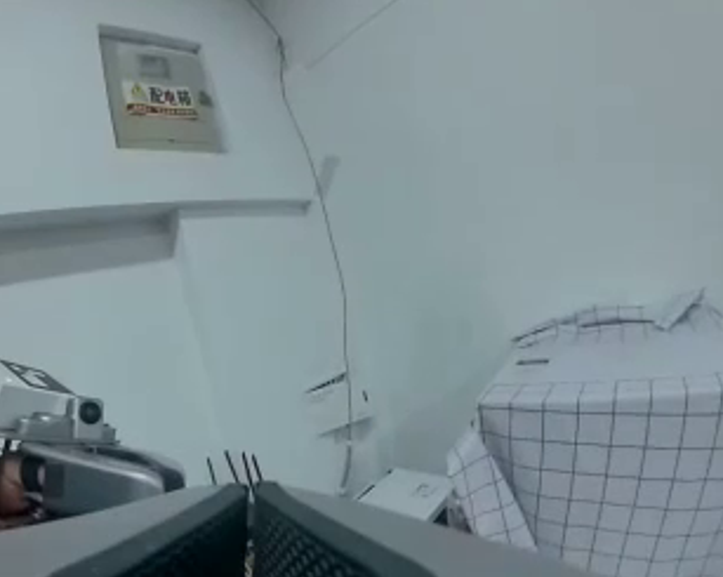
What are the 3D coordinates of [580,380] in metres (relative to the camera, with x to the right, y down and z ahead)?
(0.497, 0.193, 0.768)

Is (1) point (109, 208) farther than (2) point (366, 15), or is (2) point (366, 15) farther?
(2) point (366, 15)

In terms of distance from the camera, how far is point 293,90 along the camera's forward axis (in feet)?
5.222

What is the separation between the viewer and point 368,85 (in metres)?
1.466

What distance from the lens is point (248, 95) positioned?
142.5 centimetres

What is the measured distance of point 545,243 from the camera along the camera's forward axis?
1234 millimetres

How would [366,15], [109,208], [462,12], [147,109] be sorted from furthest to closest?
[366,15] > [462,12] > [147,109] > [109,208]

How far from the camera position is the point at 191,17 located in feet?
4.154

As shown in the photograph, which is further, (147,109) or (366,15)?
(366,15)

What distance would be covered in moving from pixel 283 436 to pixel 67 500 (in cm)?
128.1

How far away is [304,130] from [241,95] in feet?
1.110

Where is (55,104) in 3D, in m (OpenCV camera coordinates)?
(-0.890, -0.601, 0.773)

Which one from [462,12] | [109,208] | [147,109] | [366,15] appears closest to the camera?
[109,208]

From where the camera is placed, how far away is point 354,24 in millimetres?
1440

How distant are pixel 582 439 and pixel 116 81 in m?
1.703

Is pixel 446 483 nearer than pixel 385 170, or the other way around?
pixel 446 483

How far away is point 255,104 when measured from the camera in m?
1.444

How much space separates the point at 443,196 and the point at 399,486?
1.144 meters

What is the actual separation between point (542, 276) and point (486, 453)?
0.702 metres

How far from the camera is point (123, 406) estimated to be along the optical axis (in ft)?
3.020

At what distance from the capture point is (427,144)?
1.391m

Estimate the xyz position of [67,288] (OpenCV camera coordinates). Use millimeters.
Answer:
(-883, -14, 848)

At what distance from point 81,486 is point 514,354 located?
114.4cm
